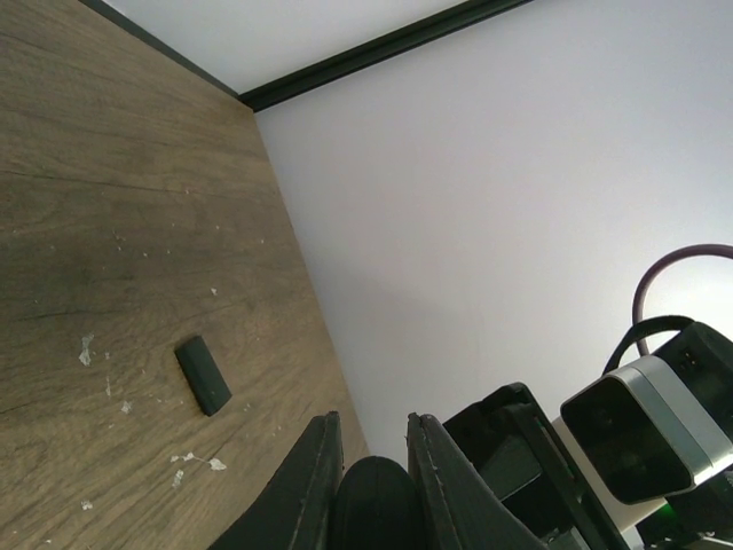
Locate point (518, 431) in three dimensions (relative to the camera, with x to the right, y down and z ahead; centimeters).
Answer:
(6.6, 6.8, 19.9)

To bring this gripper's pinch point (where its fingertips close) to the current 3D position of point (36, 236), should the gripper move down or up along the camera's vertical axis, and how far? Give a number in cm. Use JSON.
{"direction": "up", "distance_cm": 6.0}

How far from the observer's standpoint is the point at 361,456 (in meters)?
0.07

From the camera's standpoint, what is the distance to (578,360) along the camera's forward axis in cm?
76.8

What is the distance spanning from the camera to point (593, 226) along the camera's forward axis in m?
0.74

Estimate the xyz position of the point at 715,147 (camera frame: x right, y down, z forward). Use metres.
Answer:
(0.550, -0.210, 0.709)

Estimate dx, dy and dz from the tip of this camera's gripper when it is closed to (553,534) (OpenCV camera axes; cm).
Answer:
(7.1, 6.6, 8.0)

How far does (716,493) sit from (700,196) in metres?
0.73

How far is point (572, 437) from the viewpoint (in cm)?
19.9

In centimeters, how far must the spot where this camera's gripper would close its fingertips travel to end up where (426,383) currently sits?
73.8

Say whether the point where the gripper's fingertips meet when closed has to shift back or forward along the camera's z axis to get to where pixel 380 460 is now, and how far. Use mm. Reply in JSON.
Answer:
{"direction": "back", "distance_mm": 21}

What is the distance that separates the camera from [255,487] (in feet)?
1.34

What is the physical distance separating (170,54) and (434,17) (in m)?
0.42

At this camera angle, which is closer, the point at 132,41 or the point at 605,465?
the point at 605,465

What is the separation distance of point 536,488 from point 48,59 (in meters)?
0.42

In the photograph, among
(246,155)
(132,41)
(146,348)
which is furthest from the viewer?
(246,155)

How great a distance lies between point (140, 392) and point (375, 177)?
0.56 meters

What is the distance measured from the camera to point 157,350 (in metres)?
0.34

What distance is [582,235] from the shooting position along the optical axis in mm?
747

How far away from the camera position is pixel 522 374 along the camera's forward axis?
2.571ft

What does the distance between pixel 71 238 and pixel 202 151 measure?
0.841 ft

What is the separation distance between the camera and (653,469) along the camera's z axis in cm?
15.4

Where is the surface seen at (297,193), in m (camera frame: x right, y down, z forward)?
(-0.131, -0.152, 0.795)

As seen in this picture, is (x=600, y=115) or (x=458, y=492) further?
(x=600, y=115)

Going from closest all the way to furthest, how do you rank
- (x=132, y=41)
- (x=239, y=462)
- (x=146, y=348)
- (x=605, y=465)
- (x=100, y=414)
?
1. (x=605, y=465)
2. (x=100, y=414)
3. (x=146, y=348)
4. (x=239, y=462)
5. (x=132, y=41)

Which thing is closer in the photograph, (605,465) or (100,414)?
(605,465)

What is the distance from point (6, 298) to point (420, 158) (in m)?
0.64
